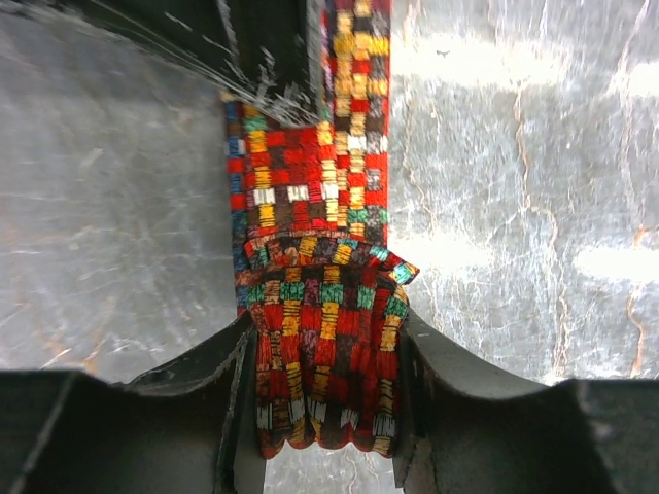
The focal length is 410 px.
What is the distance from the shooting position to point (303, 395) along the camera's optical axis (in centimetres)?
10.6

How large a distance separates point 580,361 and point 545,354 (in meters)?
0.02

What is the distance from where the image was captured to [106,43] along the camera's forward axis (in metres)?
0.15

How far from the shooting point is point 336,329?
107mm

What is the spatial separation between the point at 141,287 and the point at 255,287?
0.09 meters

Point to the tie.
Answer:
(309, 196)

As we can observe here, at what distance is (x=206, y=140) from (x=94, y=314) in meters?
0.10

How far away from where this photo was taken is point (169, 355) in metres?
0.19

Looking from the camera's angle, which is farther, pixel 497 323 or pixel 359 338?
pixel 497 323

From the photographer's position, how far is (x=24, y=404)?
0.03 metres

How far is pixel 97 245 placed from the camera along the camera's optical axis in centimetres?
17.7

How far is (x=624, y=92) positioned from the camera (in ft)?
0.57

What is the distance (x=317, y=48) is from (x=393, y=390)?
97 mm

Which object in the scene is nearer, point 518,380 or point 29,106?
point 518,380

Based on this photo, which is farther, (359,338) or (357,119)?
(357,119)

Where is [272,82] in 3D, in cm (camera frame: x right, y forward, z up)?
(-2.0, 12.6, 5.2)

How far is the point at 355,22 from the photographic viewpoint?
0.496ft

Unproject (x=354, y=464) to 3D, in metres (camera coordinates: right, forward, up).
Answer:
(0.011, 0.222, -0.119)
